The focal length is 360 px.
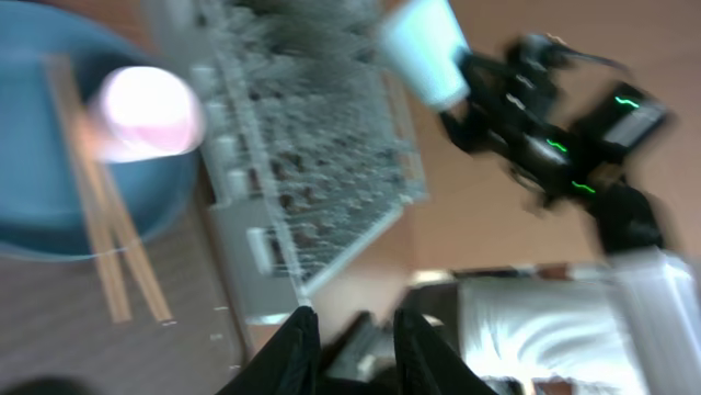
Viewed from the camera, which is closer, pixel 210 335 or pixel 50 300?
pixel 50 300

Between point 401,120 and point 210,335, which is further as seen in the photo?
point 401,120

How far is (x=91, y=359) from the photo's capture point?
12.12 inches

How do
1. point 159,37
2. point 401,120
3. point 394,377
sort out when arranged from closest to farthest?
point 159,37, point 394,377, point 401,120

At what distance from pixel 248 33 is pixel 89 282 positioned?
1.203 ft

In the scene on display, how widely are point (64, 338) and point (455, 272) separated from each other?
0.888 m

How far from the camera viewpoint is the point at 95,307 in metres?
0.317

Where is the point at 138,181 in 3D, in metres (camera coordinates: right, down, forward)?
(-0.215, -0.017, 0.354)

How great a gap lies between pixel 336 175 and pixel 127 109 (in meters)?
0.408

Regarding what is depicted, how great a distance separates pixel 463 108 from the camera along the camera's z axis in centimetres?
34.8

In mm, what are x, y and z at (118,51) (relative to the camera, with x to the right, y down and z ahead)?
(-215, -135, 323)

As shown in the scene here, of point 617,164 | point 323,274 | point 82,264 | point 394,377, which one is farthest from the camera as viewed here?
point 323,274

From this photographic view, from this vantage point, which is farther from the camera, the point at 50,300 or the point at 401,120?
the point at 401,120

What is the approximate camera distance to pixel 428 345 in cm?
7.0

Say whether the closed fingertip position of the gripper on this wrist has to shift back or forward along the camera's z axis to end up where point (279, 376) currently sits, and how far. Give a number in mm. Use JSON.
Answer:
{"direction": "back", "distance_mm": 36}

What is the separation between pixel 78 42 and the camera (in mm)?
307

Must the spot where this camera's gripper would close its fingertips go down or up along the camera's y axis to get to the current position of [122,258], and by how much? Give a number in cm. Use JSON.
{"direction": "down", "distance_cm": 2.4}

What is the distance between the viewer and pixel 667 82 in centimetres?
68.9

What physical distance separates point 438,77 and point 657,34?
2.150ft

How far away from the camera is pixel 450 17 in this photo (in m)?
0.310

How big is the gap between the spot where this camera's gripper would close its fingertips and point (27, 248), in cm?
28.0

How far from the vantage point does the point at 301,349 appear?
74 mm

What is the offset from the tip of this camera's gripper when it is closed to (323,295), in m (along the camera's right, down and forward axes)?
(-0.050, 0.132, 0.513)

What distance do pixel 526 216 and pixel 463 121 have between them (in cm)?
59.5

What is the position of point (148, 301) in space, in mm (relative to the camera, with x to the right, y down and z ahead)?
(-208, 104, 358)

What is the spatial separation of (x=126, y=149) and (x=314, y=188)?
0.329 m

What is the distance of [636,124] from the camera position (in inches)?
12.69
